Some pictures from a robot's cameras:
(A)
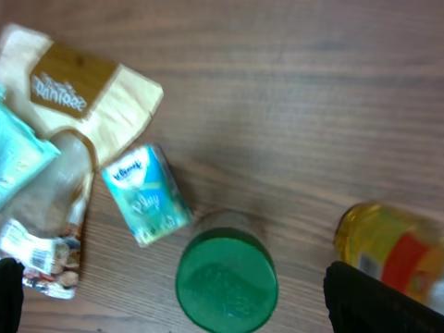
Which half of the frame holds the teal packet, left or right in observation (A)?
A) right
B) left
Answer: B) left
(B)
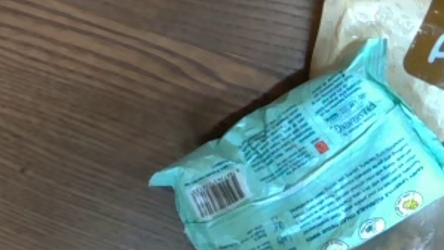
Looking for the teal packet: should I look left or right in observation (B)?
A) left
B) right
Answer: B) right
